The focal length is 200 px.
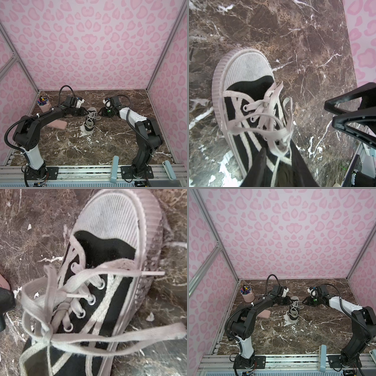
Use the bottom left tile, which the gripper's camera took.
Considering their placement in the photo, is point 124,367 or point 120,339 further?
point 124,367

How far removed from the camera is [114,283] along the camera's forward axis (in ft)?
0.52

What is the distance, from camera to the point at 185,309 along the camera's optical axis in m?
0.16

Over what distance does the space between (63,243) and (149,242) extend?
0.14m

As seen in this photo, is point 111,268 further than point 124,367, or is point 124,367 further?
point 124,367

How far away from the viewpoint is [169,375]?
17.0 centimetres

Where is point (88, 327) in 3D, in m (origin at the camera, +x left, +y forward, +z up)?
(0.004, 0.164, -0.035)

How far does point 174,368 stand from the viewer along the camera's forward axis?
167mm

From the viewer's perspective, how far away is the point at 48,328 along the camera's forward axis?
0.16 meters

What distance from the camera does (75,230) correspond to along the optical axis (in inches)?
7.69

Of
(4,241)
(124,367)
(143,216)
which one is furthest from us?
(4,241)

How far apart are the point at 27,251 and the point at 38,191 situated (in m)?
0.09

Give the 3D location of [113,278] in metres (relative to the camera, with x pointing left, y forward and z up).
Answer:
(-0.016, 0.158, 0.003)

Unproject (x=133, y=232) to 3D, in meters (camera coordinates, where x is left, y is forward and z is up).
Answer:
(-0.032, 0.153, 0.037)

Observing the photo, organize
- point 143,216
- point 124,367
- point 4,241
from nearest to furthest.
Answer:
point 143,216, point 124,367, point 4,241

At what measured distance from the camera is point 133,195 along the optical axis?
15.4cm

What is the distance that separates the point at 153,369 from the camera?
180mm

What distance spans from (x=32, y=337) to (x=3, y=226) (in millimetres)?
264

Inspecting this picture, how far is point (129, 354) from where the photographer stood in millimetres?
196

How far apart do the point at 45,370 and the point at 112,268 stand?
10.2 cm

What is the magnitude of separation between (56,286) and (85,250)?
0.04m

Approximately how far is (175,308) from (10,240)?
0.975 ft
